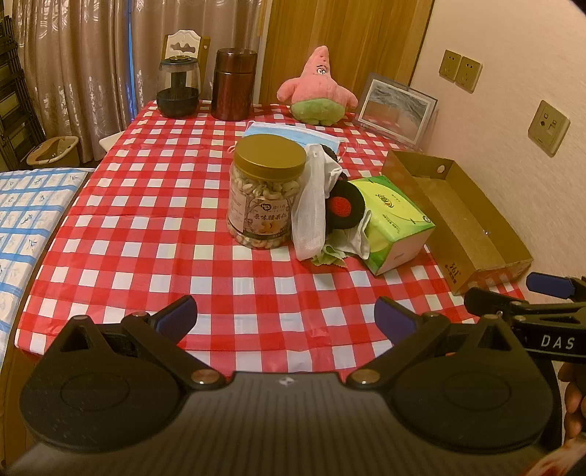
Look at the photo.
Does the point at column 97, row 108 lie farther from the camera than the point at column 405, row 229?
yep
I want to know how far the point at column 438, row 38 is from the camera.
0.581 metres
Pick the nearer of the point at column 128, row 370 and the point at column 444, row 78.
the point at column 128, row 370
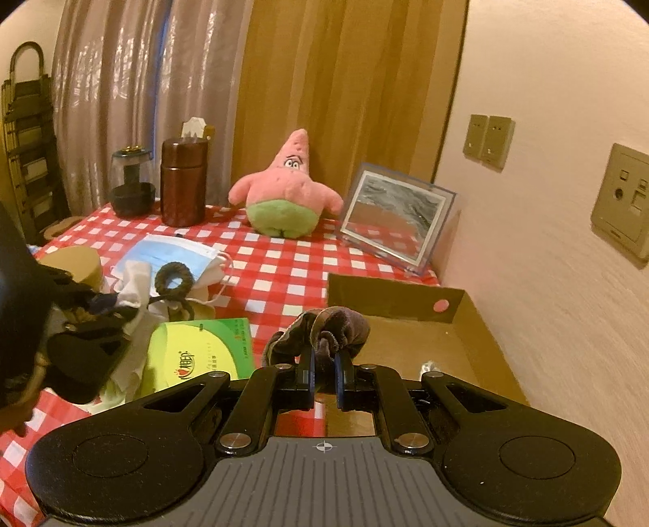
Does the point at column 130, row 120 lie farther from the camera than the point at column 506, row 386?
yep
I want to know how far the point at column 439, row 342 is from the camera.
0.404 metres
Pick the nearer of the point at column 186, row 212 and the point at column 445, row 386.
the point at column 445, row 386
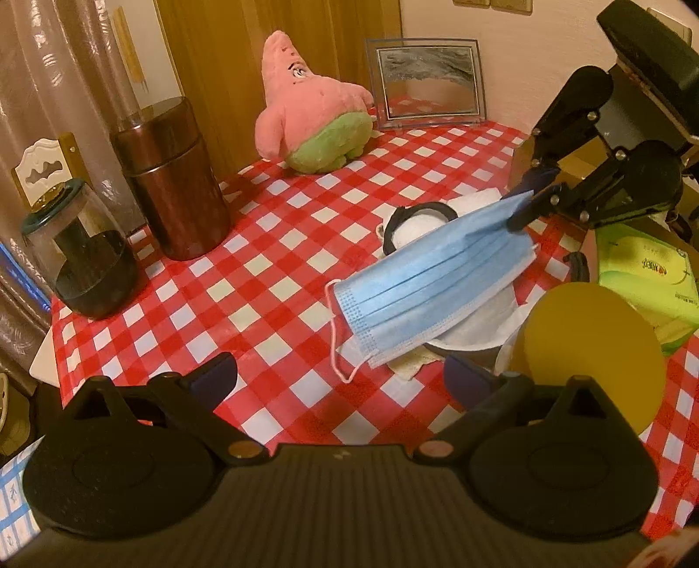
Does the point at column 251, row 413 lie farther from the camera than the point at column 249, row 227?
nope
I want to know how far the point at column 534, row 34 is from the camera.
0.370 metres
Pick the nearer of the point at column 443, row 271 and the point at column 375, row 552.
the point at column 375, row 552
